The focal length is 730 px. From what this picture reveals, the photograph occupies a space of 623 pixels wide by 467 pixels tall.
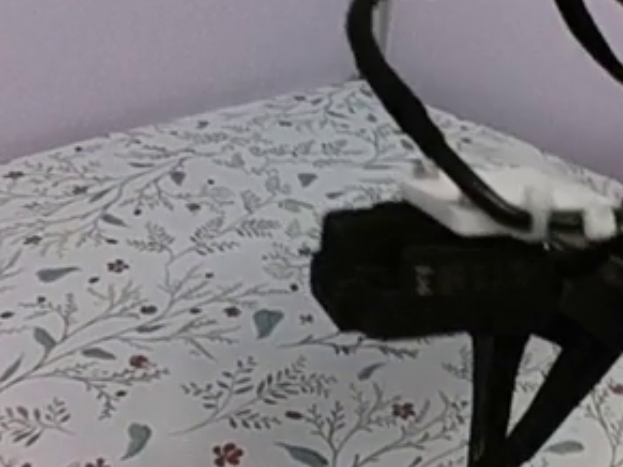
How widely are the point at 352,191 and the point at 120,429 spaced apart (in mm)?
342

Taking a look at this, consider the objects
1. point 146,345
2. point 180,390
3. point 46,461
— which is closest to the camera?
point 46,461

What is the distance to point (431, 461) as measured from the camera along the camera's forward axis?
0.371m

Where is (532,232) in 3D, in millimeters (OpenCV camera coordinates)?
(48, 0, 155)

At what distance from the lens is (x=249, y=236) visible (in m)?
0.571

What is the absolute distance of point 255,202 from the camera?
0.626 meters

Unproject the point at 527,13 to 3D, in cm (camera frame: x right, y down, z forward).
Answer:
(25.2, -26.4, 81.6)

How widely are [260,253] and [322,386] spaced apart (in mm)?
155

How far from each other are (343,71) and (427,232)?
0.855m

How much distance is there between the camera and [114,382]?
16.26 inches

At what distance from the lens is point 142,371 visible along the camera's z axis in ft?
1.385

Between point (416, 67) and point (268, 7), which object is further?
point (416, 67)

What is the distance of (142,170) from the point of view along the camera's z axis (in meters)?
0.666

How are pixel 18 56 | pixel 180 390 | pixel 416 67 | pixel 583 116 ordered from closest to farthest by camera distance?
1. pixel 180 390
2. pixel 18 56
3. pixel 583 116
4. pixel 416 67

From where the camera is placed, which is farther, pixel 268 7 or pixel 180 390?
pixel 268 7

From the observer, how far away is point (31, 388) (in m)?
0.401

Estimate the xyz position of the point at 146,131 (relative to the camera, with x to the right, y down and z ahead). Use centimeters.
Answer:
(-17.3, -10.4, 74.7)

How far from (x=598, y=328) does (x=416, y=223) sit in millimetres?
58

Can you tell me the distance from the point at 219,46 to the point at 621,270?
707 mm

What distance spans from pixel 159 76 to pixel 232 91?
0.355 ft

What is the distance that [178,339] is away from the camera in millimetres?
452

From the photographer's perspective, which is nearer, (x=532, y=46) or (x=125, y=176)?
(x=125, y=176)

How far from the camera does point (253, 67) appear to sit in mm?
862
